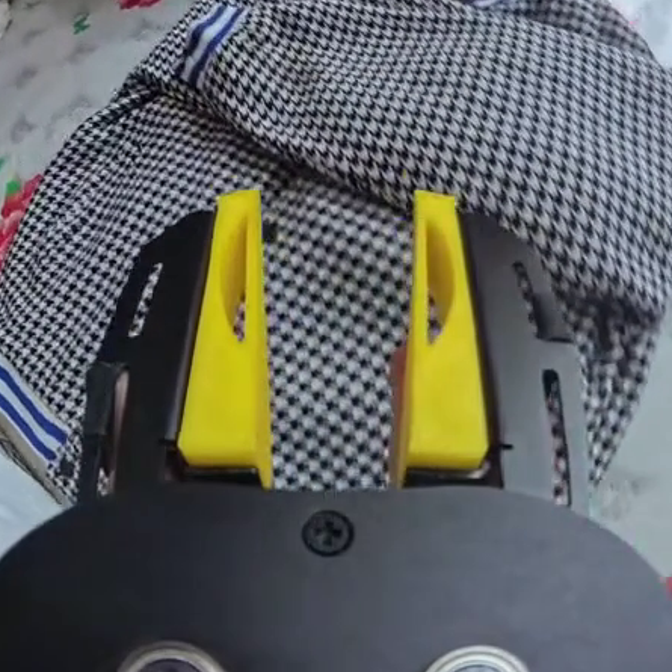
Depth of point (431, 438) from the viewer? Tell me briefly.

7.0 centimetres.

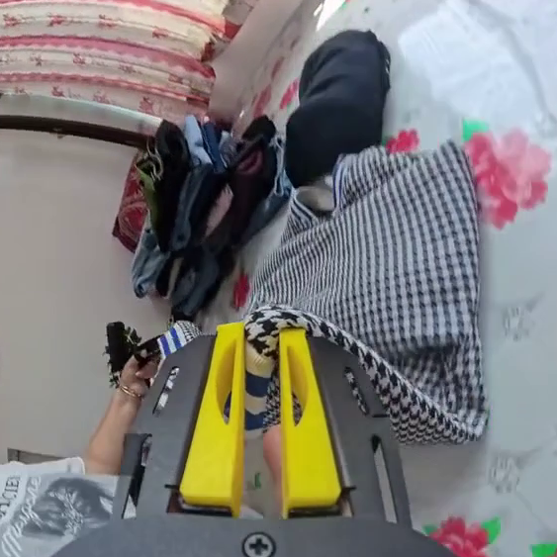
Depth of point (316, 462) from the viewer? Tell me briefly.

6.0 centimetres.

